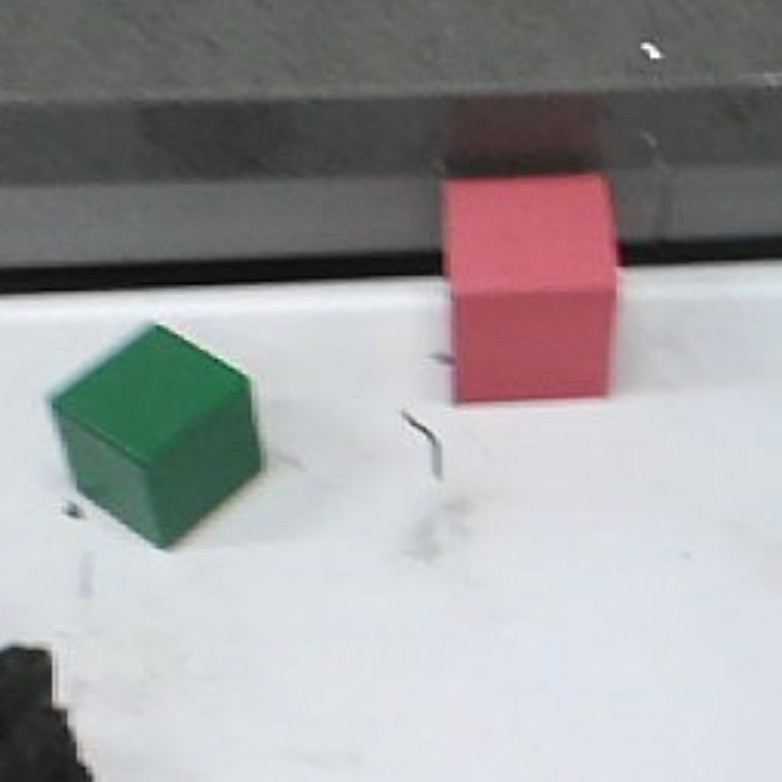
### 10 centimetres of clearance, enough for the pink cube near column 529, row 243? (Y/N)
Y

